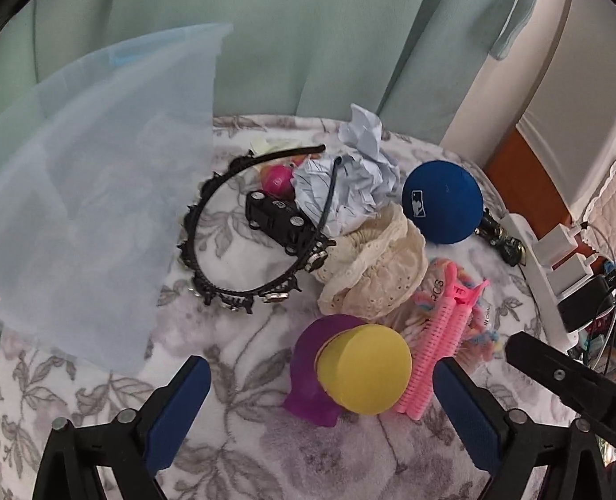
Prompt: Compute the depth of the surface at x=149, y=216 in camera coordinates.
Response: 16.5 centimetres

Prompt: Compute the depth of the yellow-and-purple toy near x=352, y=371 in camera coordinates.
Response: 11.7 centimetres

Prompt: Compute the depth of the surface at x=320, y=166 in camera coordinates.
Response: 19.2 centimetres

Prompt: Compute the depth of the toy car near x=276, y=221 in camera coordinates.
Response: 22.3 centimetres

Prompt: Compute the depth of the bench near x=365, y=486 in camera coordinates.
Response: 12.6 centimetres

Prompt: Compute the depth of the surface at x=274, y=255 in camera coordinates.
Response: 22.9 centimetres

